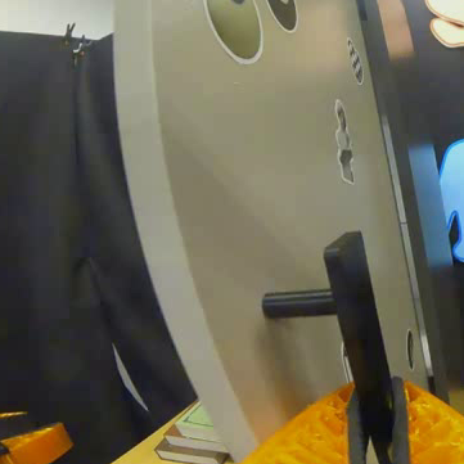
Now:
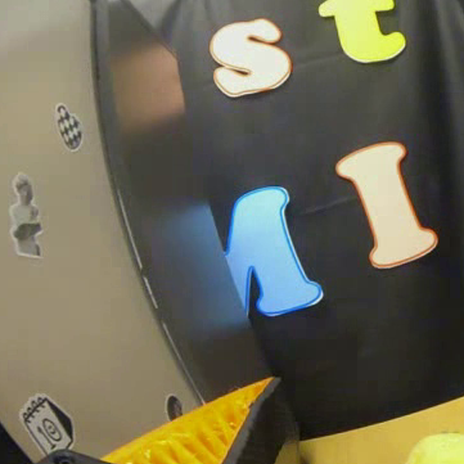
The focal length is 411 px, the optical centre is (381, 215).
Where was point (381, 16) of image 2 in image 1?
out of view
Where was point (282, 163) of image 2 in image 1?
out of view
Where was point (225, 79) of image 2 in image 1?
[441, 29]
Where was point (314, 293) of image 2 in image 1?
out of view
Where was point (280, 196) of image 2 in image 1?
out of view
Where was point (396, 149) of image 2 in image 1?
out of view
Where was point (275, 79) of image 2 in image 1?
out of view
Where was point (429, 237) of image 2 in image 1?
out of view
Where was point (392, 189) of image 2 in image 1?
out of view
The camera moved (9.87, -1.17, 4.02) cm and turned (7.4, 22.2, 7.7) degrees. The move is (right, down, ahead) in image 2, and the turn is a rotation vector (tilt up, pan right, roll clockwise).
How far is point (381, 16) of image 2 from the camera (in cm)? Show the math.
Match in image 1: out of view, so can't triangulate
Depth ≈ 96.5 cm
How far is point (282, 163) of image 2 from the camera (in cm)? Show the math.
Match in image 1: out of view, so can't triangulate
Depth ≈ 87.4 cm
